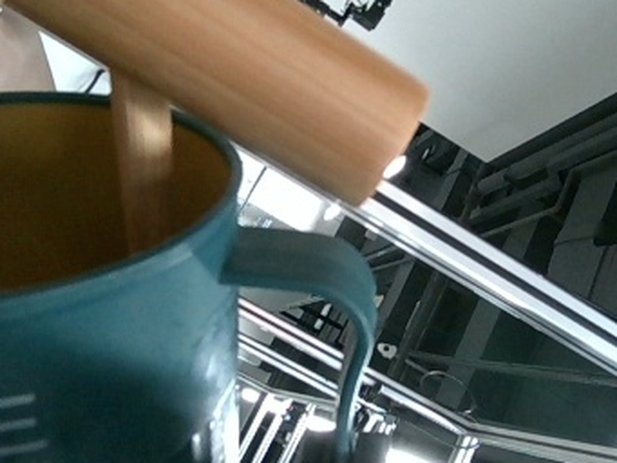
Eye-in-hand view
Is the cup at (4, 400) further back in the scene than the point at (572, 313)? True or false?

False.

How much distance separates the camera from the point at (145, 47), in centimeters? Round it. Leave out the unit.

10

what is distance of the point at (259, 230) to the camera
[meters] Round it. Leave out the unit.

0.12

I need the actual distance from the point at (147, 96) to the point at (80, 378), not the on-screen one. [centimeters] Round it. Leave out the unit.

4

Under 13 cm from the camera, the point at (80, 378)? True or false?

True.

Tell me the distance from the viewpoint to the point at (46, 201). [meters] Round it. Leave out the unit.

0.16

